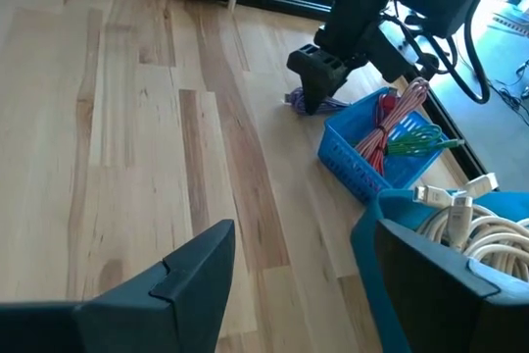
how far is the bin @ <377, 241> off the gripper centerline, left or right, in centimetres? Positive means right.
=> +2
